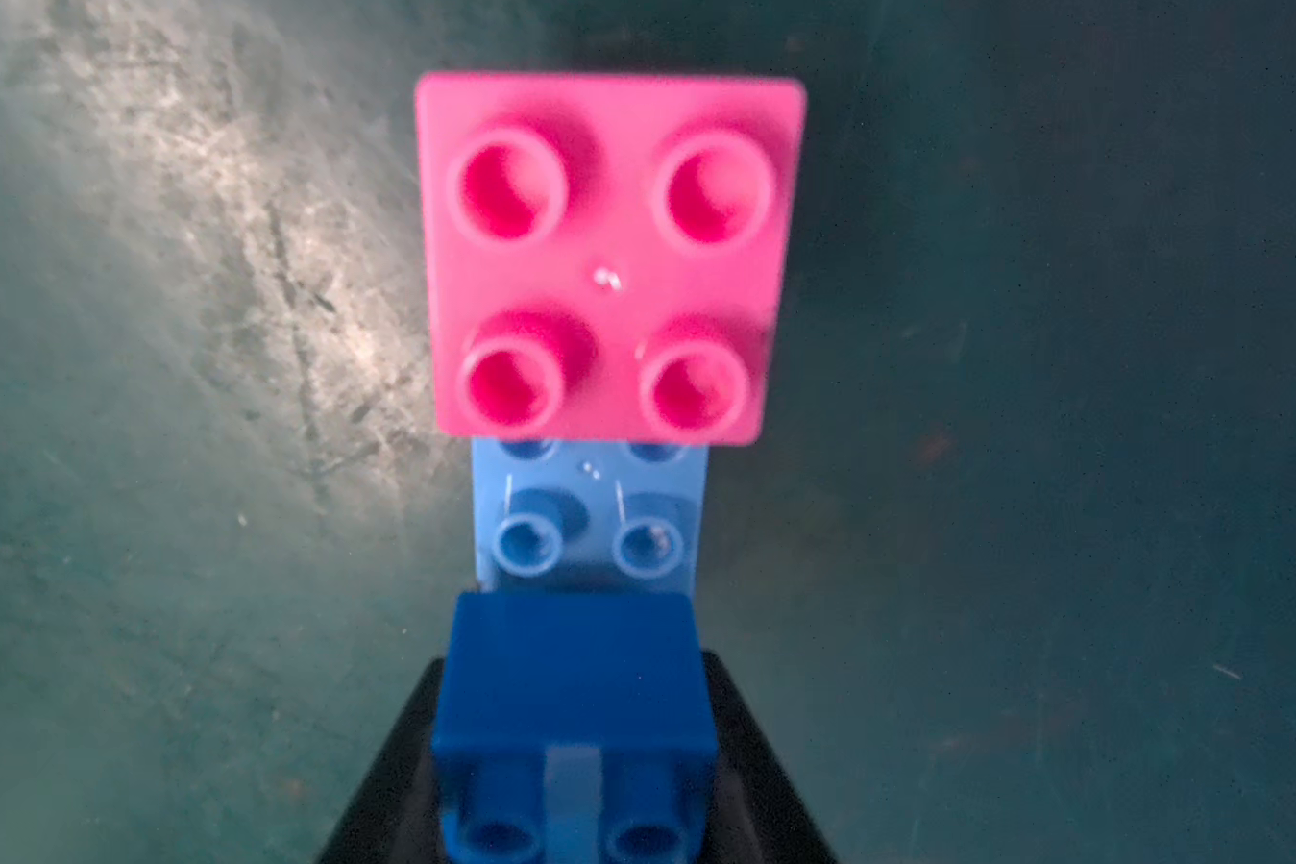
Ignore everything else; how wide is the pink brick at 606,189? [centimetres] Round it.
3
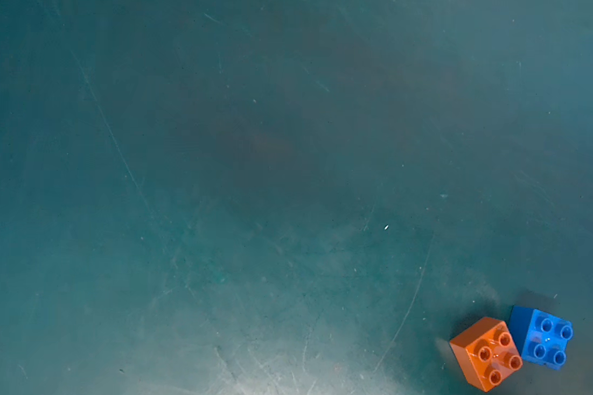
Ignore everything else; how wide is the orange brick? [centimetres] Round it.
4
